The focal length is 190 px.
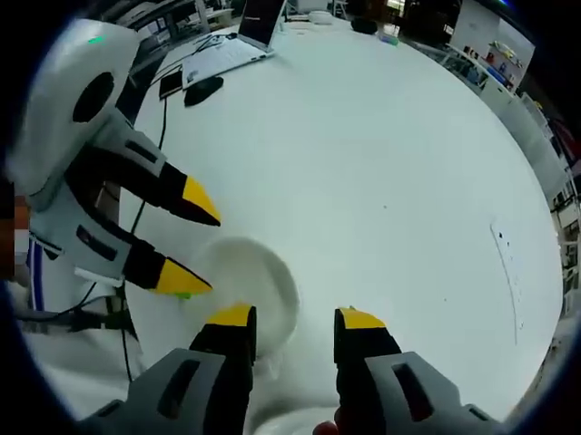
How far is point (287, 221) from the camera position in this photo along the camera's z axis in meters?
0.223

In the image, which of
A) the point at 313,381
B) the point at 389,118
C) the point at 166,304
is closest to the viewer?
the point at 313,381

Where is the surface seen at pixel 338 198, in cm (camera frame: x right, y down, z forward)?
(5.4, -2.5, 23.1)

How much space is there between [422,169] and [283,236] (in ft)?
0.769

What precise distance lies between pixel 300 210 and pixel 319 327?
0.136m

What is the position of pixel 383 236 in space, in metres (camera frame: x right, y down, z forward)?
(0.106, 0.021, 0.211)

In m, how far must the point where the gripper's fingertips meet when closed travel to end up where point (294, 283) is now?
0.072

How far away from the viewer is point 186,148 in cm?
27.7

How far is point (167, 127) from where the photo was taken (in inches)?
12.14

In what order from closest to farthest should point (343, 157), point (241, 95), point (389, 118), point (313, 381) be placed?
point (313, 381) < point (343, 157) < point (389, 118) < point (241, 95)

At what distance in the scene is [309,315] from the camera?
0.606 ft

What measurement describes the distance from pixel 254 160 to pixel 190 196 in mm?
150

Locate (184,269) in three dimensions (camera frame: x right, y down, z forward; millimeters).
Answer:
(-69, 32, 103)

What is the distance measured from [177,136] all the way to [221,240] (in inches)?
9.53

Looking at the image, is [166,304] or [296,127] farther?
[296,127]

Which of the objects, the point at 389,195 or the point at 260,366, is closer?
the point at 260,366

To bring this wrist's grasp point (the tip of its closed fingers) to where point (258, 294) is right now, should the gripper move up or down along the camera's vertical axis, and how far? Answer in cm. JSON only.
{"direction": "down", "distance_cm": 2.7}

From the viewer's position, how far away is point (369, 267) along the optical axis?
0.654 ft

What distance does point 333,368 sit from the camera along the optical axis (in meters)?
0.160

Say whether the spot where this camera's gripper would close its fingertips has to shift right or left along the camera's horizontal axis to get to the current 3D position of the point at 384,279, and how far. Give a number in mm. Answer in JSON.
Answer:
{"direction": "right", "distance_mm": 91}

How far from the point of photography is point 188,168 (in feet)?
0.857

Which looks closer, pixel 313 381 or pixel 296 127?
pixel 313 381

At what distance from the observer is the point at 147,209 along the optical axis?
0.786 ft

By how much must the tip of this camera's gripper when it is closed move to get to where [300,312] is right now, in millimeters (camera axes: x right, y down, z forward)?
(-4, 44, 59)

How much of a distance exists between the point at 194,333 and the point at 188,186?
17.5 centimetres

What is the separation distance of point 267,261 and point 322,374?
147mm

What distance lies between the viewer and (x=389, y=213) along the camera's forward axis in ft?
0.726
